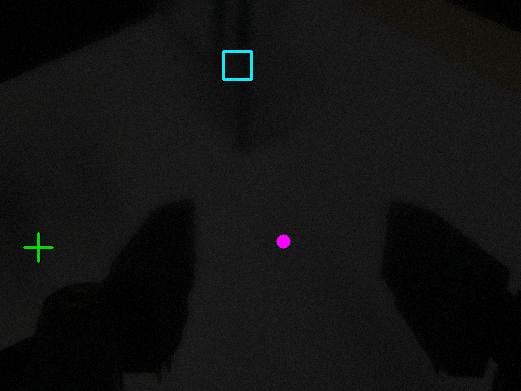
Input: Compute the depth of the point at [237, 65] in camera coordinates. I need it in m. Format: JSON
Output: {"answer_m": 0.239}
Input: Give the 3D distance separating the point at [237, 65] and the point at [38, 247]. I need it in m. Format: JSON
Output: {"answer_m": 0.201}
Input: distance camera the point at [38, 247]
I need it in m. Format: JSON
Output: {"answer_m": 0.278}
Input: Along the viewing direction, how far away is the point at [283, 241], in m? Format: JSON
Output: {"answer_m": 0.247}
